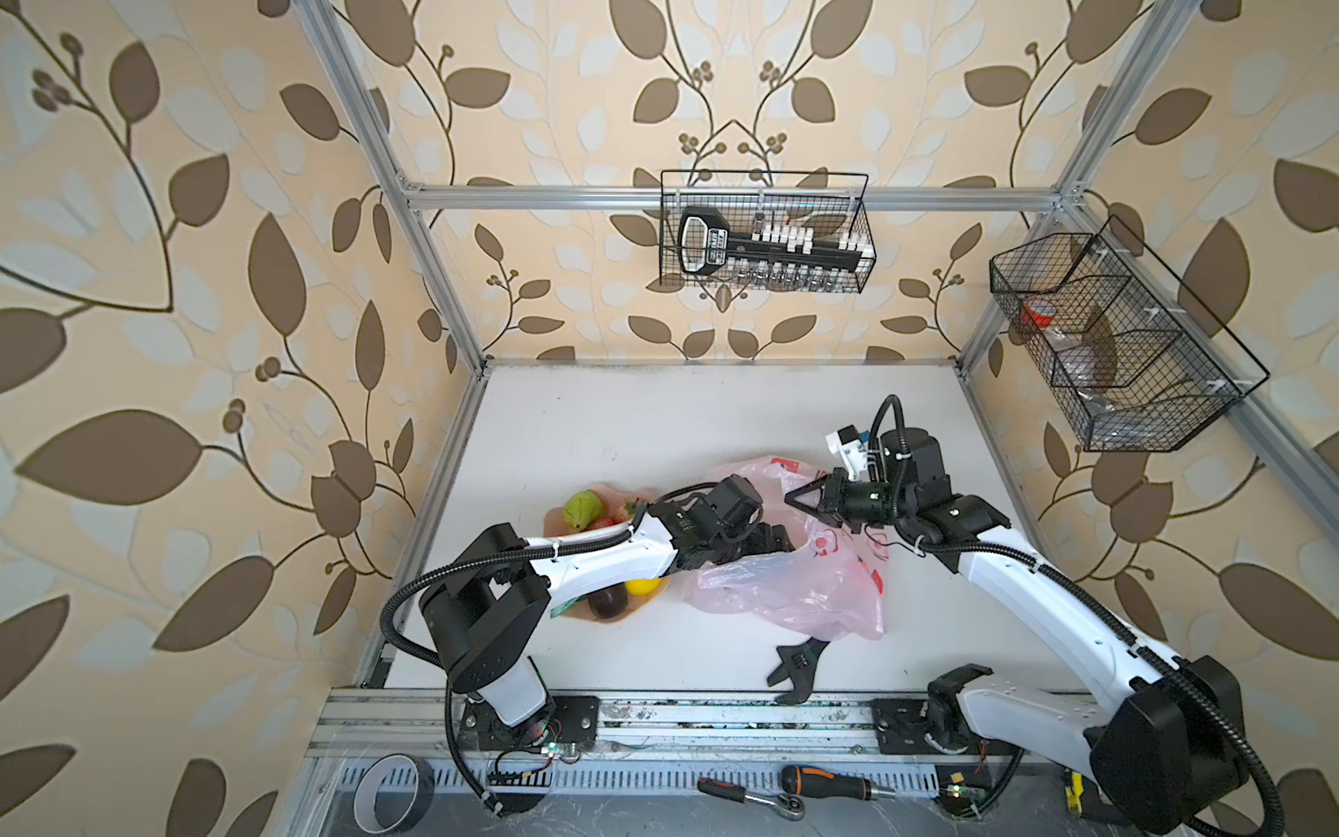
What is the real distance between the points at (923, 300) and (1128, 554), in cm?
59.2
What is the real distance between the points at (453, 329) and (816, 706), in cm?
104.6
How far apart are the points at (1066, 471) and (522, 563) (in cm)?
97.1
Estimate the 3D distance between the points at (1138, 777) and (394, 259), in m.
1.187
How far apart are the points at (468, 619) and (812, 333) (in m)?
0.953
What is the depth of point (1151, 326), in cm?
72.8
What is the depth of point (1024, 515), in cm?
102.6
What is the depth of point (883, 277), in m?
1.081
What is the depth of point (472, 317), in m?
1.170
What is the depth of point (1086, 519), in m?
0.896
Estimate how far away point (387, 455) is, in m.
0.931
